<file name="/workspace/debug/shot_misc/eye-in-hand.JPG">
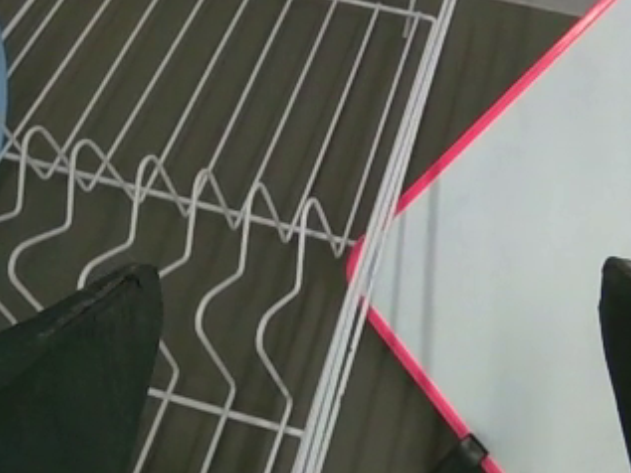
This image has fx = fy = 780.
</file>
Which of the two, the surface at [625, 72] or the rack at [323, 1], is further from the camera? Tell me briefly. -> Farther: the rack at [323, 1]
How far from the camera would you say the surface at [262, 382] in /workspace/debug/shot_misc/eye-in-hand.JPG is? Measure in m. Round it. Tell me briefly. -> 0.42 m from the camera.
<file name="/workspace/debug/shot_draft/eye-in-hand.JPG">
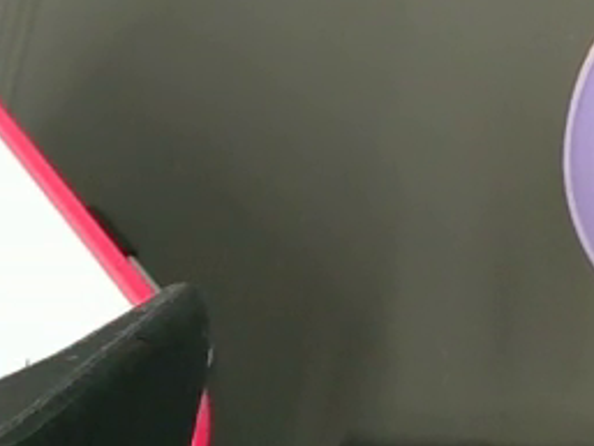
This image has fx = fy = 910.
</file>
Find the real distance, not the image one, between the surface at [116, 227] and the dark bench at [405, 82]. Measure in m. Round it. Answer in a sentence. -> They're about 0.21 m apart.
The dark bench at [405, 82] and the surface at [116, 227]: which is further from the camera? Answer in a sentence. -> The surface at [116, 227] sits farther back.
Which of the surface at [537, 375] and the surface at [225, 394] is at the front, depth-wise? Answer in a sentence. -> It looks like the surface at [537, 375] is nearer.
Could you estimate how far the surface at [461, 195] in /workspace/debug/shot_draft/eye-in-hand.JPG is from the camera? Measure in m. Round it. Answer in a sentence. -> Its depth is about 0.44 m.
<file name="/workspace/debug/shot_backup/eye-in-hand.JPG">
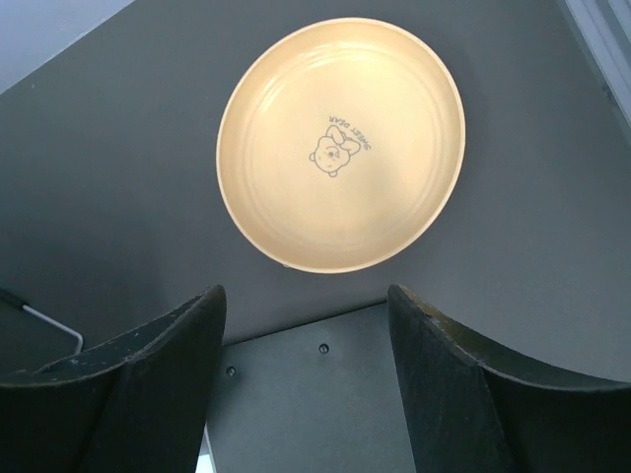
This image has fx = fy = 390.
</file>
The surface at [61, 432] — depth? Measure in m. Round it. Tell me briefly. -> Somewhere near 0.05 m.
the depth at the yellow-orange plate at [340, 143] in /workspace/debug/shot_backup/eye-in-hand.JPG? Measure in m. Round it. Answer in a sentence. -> I'd estimate 0.31 m.
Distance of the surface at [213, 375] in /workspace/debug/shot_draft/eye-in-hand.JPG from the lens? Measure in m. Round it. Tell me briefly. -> Around 0.50 m.
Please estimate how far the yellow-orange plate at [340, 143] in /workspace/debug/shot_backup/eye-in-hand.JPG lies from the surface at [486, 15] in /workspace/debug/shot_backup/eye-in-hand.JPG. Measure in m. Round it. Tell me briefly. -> Roughly 0.15 m.
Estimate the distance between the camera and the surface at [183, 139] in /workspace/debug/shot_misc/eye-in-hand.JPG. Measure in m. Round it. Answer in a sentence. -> Its depth is about 0.49 m.
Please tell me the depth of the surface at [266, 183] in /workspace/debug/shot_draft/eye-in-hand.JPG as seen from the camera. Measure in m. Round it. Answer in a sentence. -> It's about 0.52 m away.
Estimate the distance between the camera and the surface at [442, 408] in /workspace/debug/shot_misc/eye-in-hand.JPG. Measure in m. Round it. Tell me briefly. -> Approximately 0.39 m.
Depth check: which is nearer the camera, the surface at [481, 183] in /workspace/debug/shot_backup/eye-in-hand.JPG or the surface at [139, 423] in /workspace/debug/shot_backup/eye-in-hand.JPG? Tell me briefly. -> The surface at [139, 423] in /workspace/debug/shot_backup/eye-in-hand.JPG, I think.
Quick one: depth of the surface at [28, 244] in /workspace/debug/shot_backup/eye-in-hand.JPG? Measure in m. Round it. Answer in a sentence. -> It's roughly 0.44 m from the lens.
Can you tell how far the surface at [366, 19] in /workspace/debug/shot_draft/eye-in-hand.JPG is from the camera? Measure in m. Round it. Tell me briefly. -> Estimated at 0.51 m.
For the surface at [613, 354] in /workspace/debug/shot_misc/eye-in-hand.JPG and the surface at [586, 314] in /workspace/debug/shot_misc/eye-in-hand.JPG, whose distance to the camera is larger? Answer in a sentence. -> The surface at [586, 314] in /workspace/debug/shot_misc/eye-in-hand.JPG is the farther one.
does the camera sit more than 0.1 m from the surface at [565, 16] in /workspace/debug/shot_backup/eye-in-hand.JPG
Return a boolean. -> true
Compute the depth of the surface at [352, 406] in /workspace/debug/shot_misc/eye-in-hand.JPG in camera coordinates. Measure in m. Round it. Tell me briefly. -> Approximately 0.41 m.
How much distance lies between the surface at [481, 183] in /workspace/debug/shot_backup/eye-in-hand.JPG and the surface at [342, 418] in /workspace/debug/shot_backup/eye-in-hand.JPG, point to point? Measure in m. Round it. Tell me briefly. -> Looks like 0.21 m.
